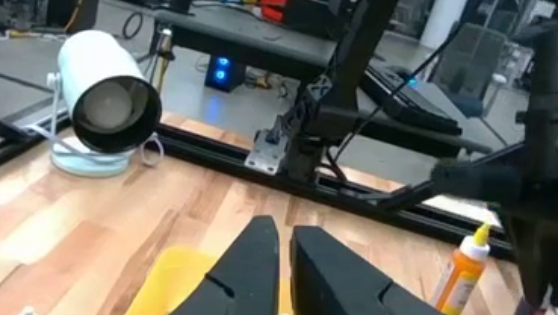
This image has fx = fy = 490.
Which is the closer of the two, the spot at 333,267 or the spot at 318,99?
the spot at 333,267
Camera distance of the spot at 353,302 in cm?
6.9 cm
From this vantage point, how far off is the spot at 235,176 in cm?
78.6 cm
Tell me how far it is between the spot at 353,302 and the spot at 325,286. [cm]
0.7 cm
